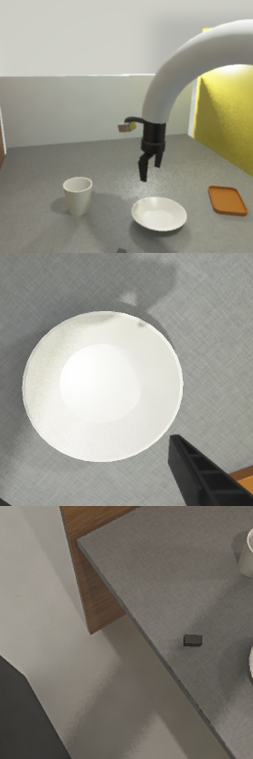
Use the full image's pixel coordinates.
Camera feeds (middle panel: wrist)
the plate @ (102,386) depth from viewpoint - 0.272 meters
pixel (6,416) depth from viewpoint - 0.268 meters
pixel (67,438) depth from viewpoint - 0.271 meters
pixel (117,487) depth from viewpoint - 0.323 meters
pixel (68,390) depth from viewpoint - 0.266 meters
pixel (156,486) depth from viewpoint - 0.331 meters
